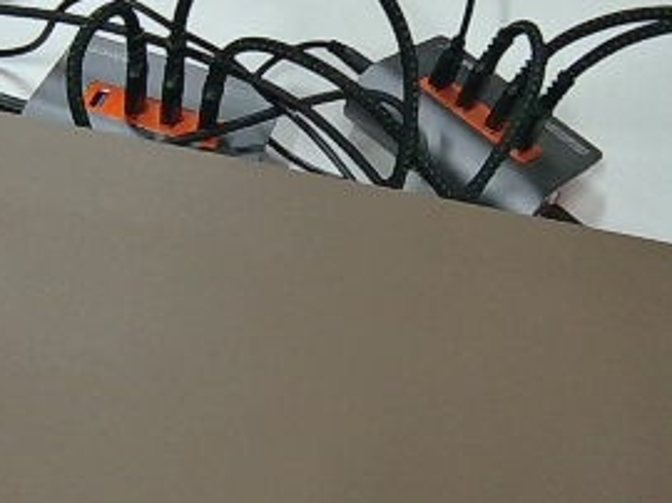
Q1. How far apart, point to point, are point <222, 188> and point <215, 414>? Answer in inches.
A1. 3.3 in

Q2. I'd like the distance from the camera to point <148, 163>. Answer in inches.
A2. 15.1 in

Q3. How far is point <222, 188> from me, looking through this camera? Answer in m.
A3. 0.385 m

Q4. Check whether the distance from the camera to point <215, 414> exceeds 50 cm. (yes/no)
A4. no

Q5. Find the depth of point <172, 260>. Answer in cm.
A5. 36.6 cm

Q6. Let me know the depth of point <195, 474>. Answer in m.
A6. 0.327 m

